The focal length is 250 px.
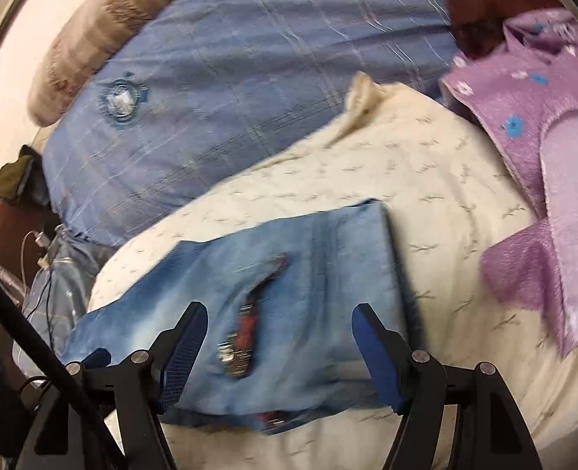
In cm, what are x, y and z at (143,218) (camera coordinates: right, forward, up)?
(-36.4, 56.7, 4.2)

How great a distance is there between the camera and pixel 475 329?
0.151 metres

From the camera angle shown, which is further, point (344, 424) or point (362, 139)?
point (362, 139)

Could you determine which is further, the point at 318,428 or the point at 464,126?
the point at 464,126

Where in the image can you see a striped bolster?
(100, 35)

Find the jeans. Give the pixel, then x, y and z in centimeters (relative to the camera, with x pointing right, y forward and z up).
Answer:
(314,270), at (2.2, 21.5, -3.0)

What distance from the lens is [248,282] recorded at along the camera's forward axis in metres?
0.245

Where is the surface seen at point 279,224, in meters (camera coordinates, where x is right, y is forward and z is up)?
(-0.010, 0.271, 0.011)

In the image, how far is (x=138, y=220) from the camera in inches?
22.44

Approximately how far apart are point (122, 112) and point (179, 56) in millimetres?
199

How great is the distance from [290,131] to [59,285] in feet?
2.407

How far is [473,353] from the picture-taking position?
142mm

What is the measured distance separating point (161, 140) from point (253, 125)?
209 millimetres

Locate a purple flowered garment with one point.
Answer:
(553, 130)

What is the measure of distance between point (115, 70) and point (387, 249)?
2.105 ft

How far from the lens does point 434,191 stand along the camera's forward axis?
244mm

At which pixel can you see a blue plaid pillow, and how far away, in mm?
[257, 60], 365 mm

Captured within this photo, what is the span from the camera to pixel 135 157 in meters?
0.494

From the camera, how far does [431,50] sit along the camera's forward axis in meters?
0.315

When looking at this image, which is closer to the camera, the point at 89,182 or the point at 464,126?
the point at 464,126

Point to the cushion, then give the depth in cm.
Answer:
(438, 187), 24.4 cm

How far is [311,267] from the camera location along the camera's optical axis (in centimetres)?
21.8

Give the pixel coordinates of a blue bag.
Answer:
[55,282]
